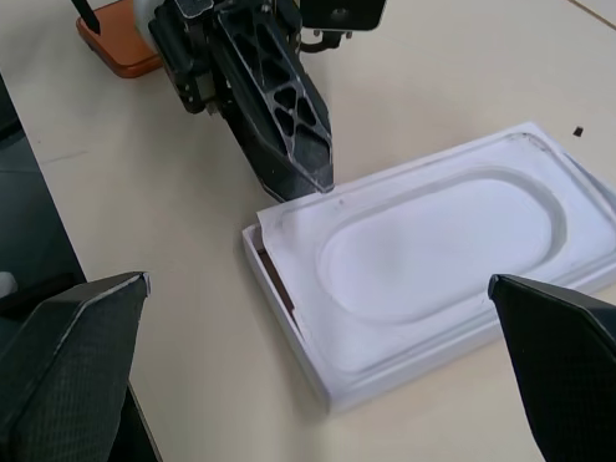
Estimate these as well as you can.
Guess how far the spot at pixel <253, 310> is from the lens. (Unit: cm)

Roughly 21.5 cm from the viewpoint.

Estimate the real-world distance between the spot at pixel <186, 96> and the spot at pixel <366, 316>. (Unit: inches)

Best guess: 4.7 in.

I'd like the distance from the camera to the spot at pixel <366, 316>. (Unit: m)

Depth: 0.208 m.

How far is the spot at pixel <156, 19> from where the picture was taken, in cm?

That's 19.1 cm.

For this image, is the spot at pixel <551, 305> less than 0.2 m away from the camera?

yes

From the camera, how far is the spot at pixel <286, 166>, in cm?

17.8 cm or so.

